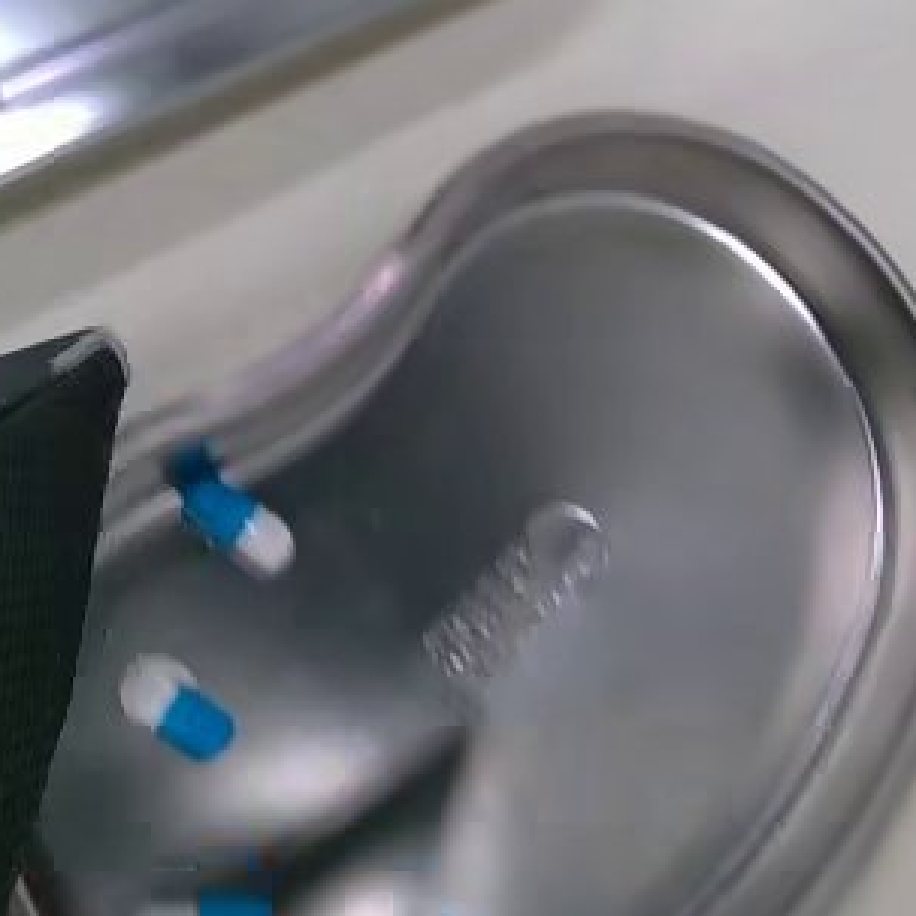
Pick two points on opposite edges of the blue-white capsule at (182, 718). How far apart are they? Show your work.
True size ~ 1.9 cm
Edge pixels: (129, 665), (219, 754)
Size in pixels = sqrt((219 - 129)**2 + (754 - 665)**2) = 127 px
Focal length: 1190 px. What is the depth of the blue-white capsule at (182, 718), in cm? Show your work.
Depth = focal length * true size / size in pixels = 1190 * 1.9 / 127 = 17.8 cm
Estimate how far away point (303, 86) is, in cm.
22.0
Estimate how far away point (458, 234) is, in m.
0.20
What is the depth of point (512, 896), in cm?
17.8
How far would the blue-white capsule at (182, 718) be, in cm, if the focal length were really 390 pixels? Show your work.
Depth = focal length * true size / size in pixels = 390 * 1.9 / 127 = 5.8 cm
